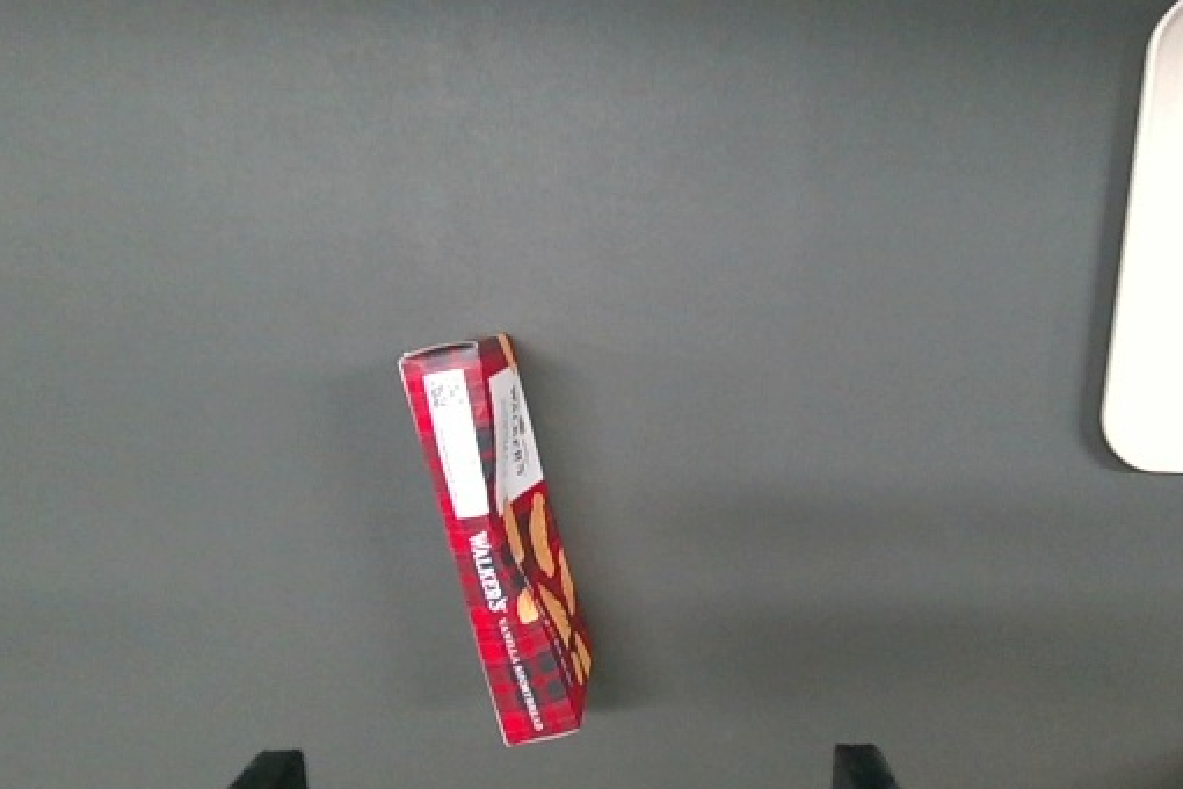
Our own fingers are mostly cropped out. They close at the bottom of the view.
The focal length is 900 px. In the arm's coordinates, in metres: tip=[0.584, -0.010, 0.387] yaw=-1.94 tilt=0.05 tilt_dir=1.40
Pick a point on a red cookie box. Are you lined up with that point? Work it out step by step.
Red cookie box: pixel (506, 534)
Going straight down, the gripper lands at: (636, 440)
Offset right in the picture ≈ -0.066 m
Offset up in the picture ≈ -0.037 m
Picture right, in the arm's axes = (cos(yaw), sin(yaw)) = (cos(-1.94), sin(-1.94)) = (-0.361, -0.933)
Picture up, in the arm's axes = (-sin(yaw), cos(yaw)) = (0.933, -0.361)
Move = offset right * picture right + offset up * picture up = -0.066 * (-0.361, -0.933) + (-0.037) * (0.933, -0.361) = (-0.011, 0.075) m
Target = tip + move = (0.584, -0.010) + (-0.011, 0.075) = (0.573, 0.065) m
Length of the move = sqrt((-0.011)^2 + 0.075^2) = 0.076 m
Lined up (within 0.02 m)? 0.076 >= 0.02, so no
